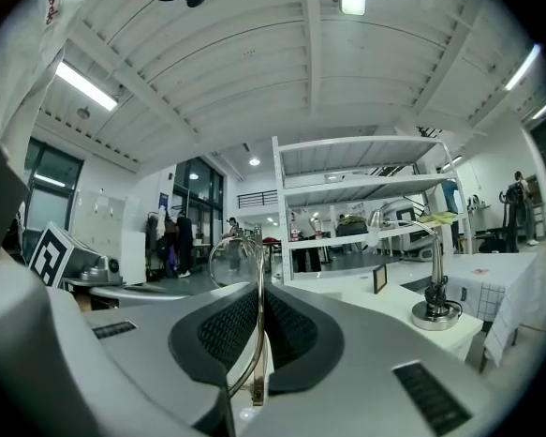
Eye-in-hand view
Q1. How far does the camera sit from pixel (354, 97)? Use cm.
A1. approx. 152.2 cm

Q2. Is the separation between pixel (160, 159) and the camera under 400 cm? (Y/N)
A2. Y

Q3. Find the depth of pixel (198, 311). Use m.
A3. approx. 0.063 m

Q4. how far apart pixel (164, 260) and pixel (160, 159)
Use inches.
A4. approx. 87.0 in

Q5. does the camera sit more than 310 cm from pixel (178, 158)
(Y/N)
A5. N

